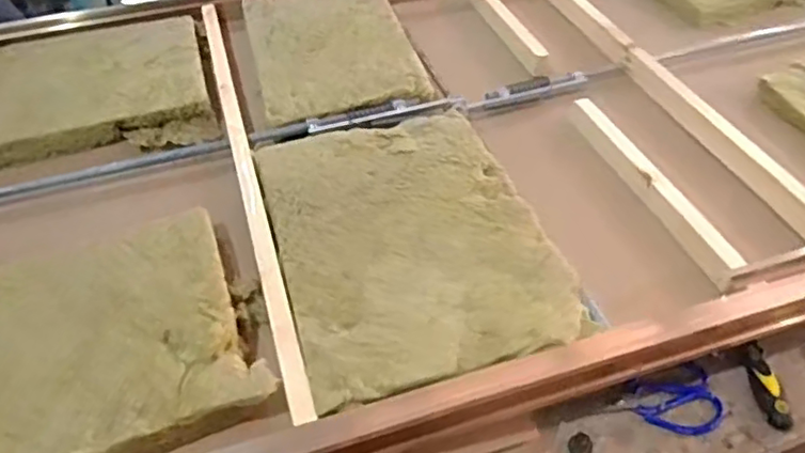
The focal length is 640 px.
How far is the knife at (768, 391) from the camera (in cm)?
77.2
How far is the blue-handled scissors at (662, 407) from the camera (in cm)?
76.4
